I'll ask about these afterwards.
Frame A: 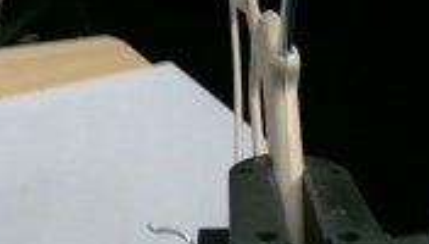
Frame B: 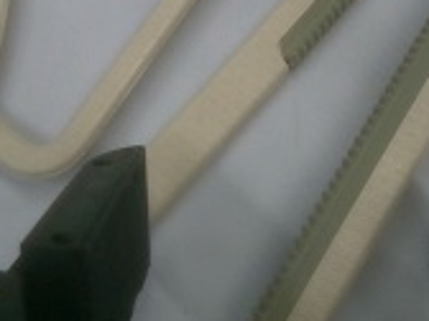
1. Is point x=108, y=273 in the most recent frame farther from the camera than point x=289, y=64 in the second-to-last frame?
no
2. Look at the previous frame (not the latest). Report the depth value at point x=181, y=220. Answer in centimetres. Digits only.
45.8
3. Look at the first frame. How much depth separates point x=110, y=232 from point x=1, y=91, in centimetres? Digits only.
11.3
